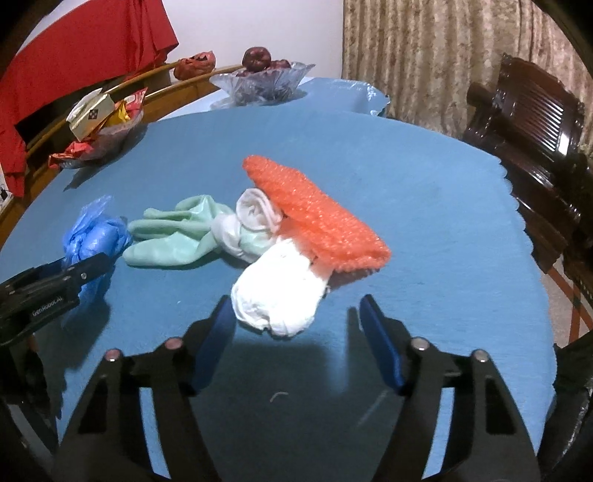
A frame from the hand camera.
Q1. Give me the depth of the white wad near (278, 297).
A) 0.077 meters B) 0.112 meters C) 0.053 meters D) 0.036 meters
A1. B

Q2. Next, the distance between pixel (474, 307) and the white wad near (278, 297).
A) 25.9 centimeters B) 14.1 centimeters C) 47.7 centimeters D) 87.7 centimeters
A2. B

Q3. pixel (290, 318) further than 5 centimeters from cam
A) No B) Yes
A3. B

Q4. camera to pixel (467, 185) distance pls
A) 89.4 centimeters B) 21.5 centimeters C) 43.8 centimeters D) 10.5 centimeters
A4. B

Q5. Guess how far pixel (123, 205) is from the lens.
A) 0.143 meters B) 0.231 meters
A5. B

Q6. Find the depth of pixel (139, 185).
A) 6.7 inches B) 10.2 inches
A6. B

